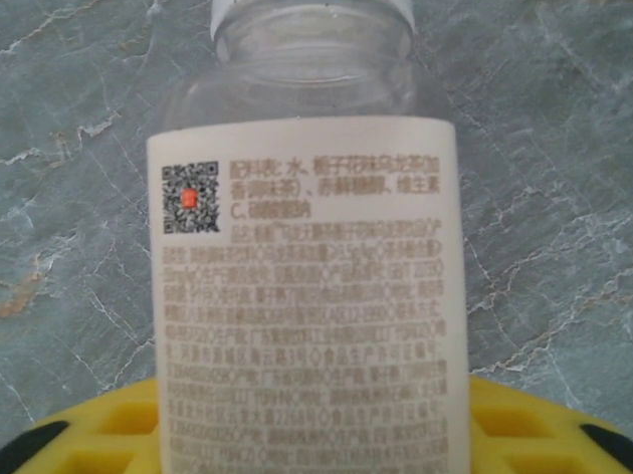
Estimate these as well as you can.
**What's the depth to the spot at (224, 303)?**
About 5.1 cm.

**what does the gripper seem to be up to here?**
it looks like it's gripping a bottle, or about to, with its yellow fingers on either side.

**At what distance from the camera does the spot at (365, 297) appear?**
About 5.0 cm.

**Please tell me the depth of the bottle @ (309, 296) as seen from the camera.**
About 4.9 cm.

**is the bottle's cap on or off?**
it looks like the cap is on, though only its lower edge is in view.

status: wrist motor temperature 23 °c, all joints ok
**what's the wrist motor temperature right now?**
the wrist motor is at 23 °c.

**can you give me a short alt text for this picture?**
a clear bottle with a cream label covered in chinese text, between yellow gripper fingers over a grey-green marbled surface.

